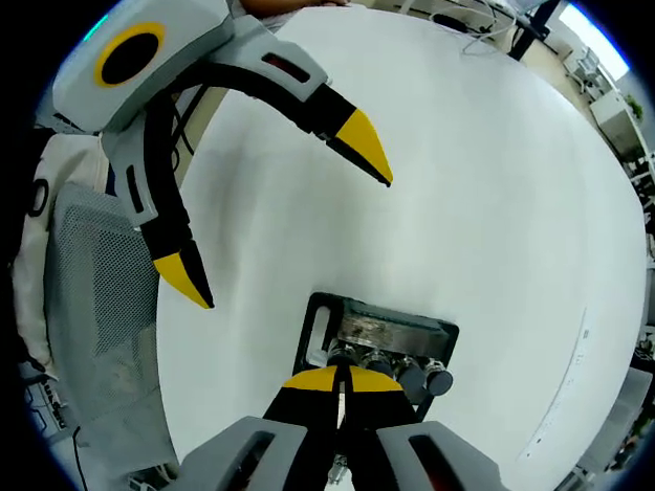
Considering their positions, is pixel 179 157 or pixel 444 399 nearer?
pixel 444 399

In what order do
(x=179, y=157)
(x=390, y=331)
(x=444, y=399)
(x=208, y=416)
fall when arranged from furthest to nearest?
(x=179, y=157)
(x=208, y=416)
(x=444, y=399)
(x=390, y=331)

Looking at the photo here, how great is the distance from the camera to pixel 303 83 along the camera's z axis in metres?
0.090

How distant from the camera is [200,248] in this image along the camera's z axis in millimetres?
204

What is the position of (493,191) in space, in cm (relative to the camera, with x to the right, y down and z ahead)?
(17.2, -6.1, 18.2)

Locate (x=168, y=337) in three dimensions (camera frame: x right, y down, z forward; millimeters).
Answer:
(-194, 106, 200)

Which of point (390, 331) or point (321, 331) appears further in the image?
point (321, 331)

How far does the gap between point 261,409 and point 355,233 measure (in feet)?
0.676

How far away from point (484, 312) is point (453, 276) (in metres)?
0.053

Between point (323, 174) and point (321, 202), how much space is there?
0.028 m

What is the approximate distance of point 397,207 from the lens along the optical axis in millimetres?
189

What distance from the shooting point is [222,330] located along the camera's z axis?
193 mm

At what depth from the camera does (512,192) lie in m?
0.179

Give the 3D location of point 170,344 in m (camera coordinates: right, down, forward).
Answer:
(-0.192, 0.115, 0.198)

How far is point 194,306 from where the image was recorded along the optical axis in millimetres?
199

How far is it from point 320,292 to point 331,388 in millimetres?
108

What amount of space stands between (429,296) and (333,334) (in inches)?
3.56

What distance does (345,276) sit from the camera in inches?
7.37

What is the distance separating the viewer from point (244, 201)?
0.670ft

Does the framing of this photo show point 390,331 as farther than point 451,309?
No

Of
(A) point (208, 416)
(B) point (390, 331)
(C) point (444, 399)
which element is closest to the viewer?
(B) point (390, 331)

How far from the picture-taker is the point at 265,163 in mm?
207

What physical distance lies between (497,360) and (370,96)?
1.053 ft
